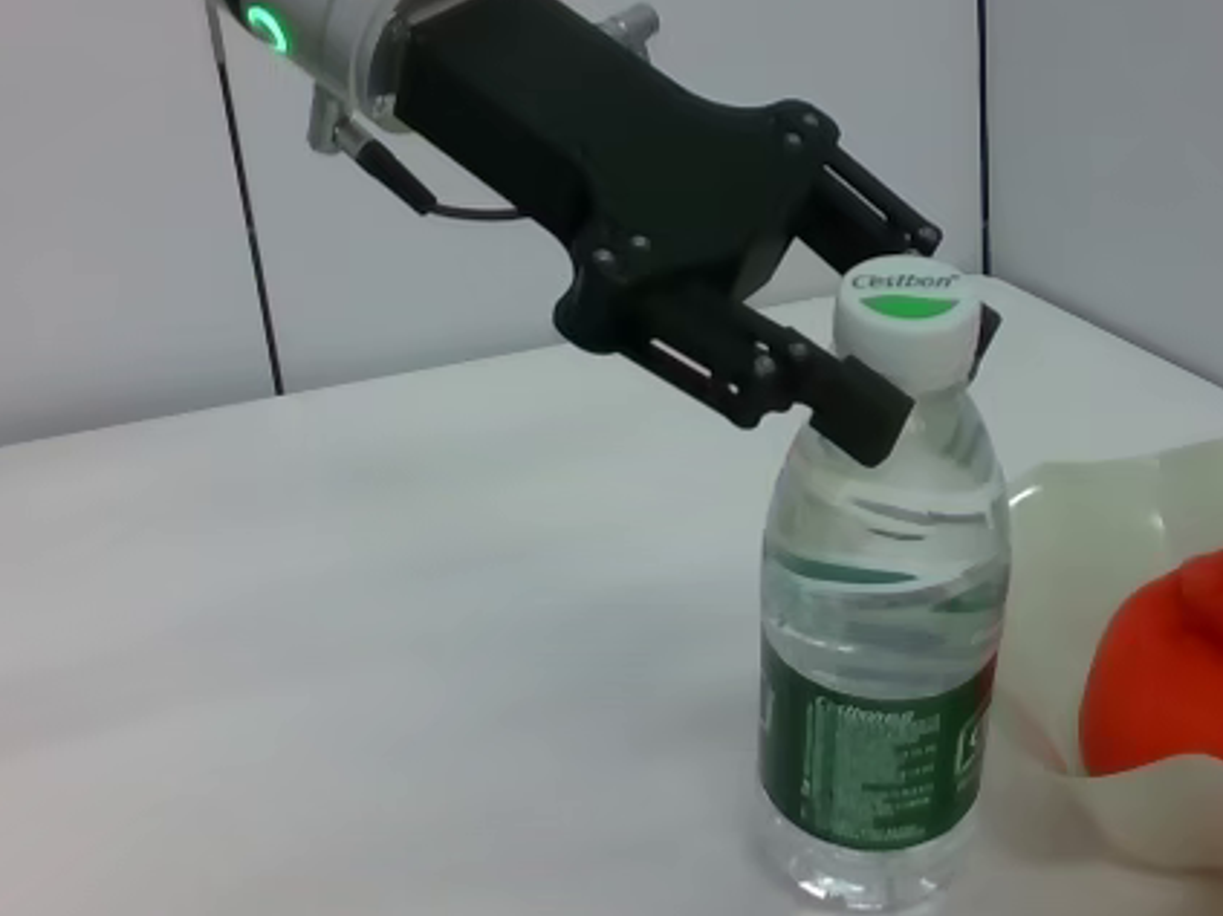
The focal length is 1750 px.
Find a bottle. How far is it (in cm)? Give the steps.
Pixel: (889, 657)
Opposite edges: (880, 908), (890, 255)
Size in pixels = √((890 - 880)² + (908 - 255)²) = 653 px
Physical size ≈ 16.8 cm
Distance from the camera = focal length × physical size / size in pixels = 1750 × 16.8 / 653 = 45.0 cm
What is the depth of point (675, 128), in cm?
38.7
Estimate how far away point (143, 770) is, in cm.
55.6
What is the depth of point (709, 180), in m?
0.382
